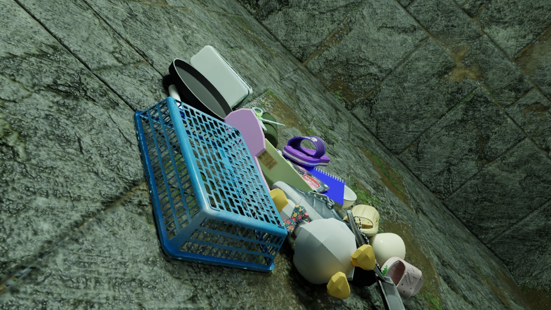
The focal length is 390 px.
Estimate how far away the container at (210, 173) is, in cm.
77.8
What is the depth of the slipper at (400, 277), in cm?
112.1
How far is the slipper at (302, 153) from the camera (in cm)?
126.6
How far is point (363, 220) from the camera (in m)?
1.18
